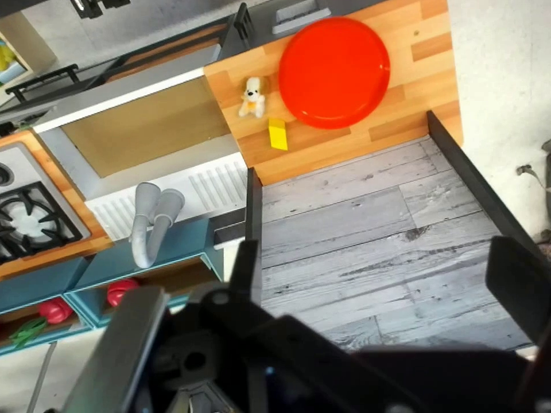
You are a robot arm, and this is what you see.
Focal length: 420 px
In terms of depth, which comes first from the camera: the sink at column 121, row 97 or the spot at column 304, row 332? the spot at column 304, row 332
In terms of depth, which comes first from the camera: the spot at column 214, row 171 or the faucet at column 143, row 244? the faucet at column 143, row 244
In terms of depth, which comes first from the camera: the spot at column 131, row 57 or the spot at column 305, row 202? the spot at column 305, row 202
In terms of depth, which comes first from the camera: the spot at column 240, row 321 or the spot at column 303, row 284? the spot at column 240, row 321
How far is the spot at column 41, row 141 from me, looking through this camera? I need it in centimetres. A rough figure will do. around 77 cm
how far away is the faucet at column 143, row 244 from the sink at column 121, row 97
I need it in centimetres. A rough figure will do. around 28 cm
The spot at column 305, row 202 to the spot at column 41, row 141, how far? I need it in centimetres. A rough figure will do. around 48 cm
